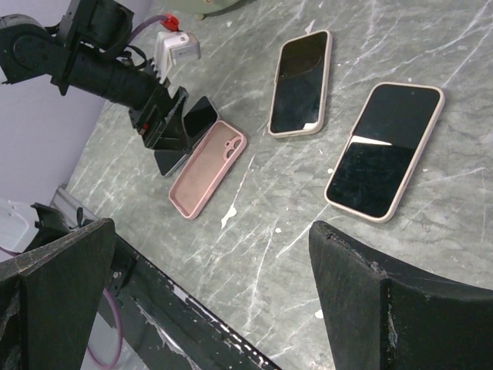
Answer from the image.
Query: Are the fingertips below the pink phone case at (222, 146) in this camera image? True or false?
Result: True
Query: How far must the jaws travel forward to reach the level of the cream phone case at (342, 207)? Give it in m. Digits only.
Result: 0.130
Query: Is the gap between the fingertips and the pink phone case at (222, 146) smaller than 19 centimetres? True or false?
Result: False
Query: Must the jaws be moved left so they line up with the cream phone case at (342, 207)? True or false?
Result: False
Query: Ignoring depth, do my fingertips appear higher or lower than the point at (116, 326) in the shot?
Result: Higher
